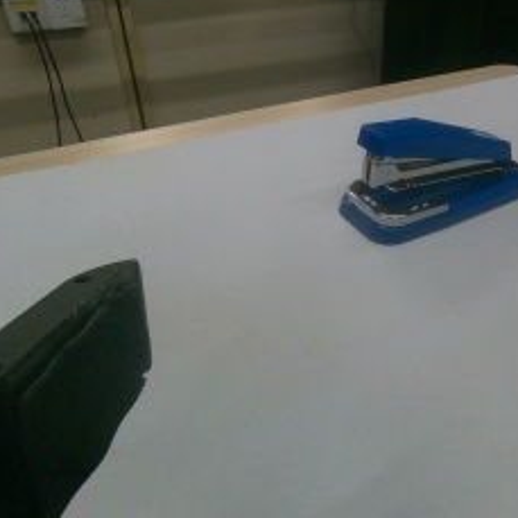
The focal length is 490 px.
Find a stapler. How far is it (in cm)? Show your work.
Pixel: (435, 177)
Edge pixels: (342, 198), (503, 138)
Apparent size = sqrt((503 - 342)^2 + (198 - 138)^2) = 172 px
Real size: about 11.4 cm
Distance from the camera = focal length * real size / apparent size = 490 * 11.4 / 172 = 32.5 cm
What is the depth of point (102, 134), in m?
1.419
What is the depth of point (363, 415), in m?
0.193
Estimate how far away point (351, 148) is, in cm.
40.3
